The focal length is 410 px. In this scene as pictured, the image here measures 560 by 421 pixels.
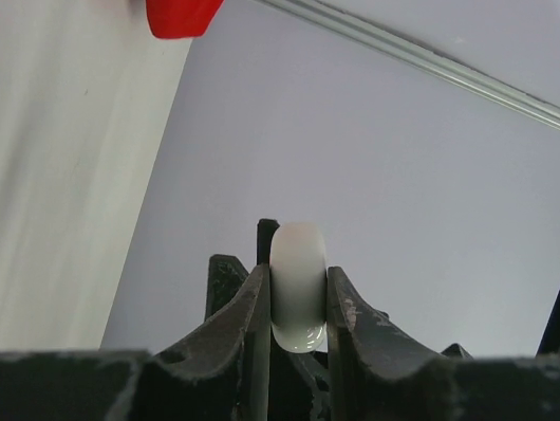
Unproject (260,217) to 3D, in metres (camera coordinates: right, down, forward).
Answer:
(-0.036, 0.013, 0.780)

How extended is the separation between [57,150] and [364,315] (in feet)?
0.831

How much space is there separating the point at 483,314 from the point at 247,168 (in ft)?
1.967

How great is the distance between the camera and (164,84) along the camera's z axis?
1.847 ft

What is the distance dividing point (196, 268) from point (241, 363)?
0.720 m

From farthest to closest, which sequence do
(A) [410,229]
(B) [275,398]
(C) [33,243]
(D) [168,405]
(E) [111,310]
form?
(A) [410,229] > (E) [111,310] > (C) [33,243] > (B) [275,398] > (D) [168,405]

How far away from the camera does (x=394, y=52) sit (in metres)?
0.777

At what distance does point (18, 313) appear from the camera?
0.295 m

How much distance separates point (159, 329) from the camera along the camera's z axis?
2.532ft

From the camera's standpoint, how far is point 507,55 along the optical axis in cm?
71.4

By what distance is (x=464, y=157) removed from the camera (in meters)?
0.832

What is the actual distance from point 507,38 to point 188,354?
2.538ft

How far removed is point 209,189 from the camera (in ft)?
2.501

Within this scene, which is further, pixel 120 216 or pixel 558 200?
pixel 558 200

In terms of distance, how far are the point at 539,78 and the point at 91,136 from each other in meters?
0.791

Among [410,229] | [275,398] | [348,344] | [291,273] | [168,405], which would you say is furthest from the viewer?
[410,229]

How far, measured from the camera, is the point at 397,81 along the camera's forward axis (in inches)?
31.38

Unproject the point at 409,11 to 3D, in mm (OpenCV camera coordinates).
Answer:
(217, -334, 682)

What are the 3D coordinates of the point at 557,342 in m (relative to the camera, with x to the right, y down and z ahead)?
(1.439, 0.683, 2.021)

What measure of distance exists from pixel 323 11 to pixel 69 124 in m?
0.601

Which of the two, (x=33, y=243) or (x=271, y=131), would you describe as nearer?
(x=33, y=243)

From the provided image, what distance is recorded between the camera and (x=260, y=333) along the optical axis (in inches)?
3.42

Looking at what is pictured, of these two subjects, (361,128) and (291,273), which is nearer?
(291,273)
